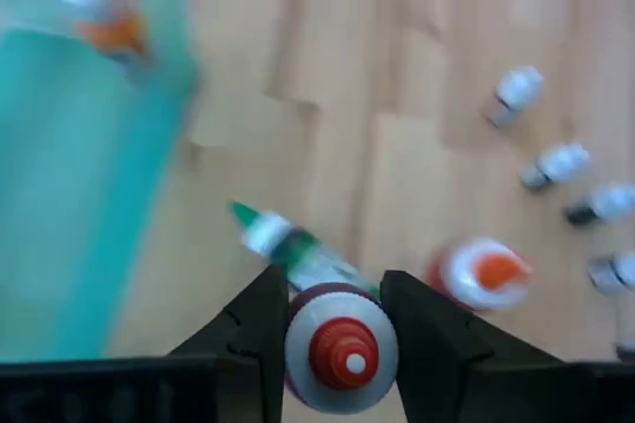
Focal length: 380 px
[request] First claim: the red cap at pixel <344, 343> is not nearer the camera than the green bottle at pixel <279, 240>. Second claim: the green bottle at pixel <279, 240> is not nearer the camera than the red cap at pixel <344, 343>. Which is accurate, the first claim or the second claim?
[reply] The second claim
[request] Treated as a south-up map, would the green bottle at pixel <279, 240> lie to the south of the red cap at pixel <344, 343>?
[reply] Yes
[request] Would the red cap at pixel <344, 343> need a longer hook than the green bottle at pixel <279, 240> to pull it in to the camera?
[reply] No
